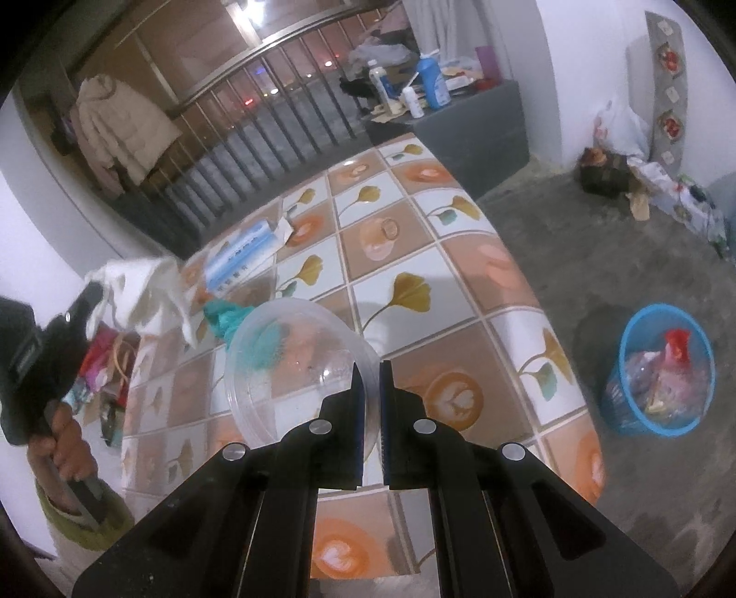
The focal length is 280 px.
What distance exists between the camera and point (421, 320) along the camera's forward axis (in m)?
0.229

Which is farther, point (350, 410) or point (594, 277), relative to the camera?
point (594, 277)

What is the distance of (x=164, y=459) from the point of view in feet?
0.804

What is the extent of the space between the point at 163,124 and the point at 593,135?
2.407m

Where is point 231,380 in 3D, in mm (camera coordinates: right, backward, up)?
(-76, -132, -40)

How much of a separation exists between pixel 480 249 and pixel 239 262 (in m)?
0.321

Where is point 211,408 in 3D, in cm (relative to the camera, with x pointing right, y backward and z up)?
(-18.5, -26.4, -11.6)

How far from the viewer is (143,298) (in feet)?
0.499

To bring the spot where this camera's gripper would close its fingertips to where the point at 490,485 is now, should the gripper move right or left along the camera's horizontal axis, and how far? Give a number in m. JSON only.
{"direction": "right", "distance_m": 0.028}

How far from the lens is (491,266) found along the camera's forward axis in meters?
0.239

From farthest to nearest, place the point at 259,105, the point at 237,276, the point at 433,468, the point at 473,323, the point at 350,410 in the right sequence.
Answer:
1. the point at 259,105
2. the point at 237,276
3. the point at 473,323
4. the point at 350,410
5. the point at 433,468

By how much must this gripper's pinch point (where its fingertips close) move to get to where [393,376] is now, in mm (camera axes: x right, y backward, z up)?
(11, -80, -18)

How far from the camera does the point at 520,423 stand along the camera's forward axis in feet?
0.503

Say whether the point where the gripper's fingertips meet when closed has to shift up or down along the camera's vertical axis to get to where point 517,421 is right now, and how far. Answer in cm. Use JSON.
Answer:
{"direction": "down", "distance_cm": 3.8}

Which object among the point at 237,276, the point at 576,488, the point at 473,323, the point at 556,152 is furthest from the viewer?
the point at 556,152

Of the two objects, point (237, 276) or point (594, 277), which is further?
point (594, 277)

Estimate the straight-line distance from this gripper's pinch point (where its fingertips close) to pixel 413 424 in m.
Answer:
0.055

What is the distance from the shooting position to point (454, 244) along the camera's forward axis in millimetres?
263

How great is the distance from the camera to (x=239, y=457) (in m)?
0.062

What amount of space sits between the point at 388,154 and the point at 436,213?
206mm

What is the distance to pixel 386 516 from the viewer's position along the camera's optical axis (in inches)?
5.86

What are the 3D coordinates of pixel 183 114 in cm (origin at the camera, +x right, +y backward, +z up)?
(-145.2, -139.2, 141.9)

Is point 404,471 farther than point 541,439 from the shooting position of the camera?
No

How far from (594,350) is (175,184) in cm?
277.9

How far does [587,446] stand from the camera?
13.0cm

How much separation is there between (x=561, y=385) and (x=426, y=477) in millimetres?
154

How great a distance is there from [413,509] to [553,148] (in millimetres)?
1278
